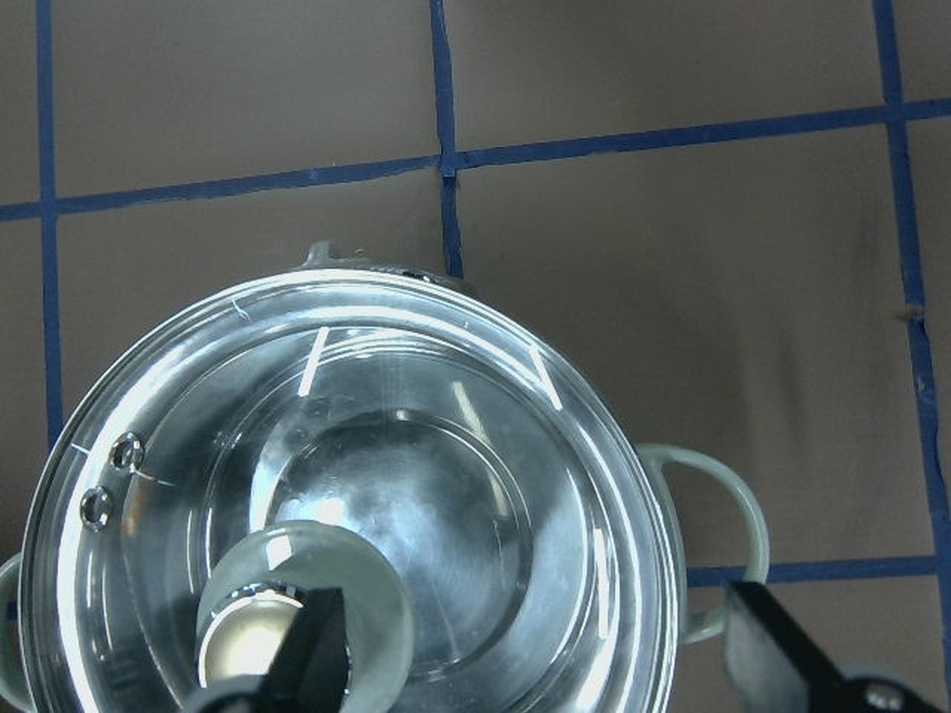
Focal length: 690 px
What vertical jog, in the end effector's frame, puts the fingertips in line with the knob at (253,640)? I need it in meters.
0.023 meters down
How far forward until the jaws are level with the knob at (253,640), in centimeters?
2.9 centimeters
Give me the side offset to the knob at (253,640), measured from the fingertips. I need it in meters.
0.075 meters to the left
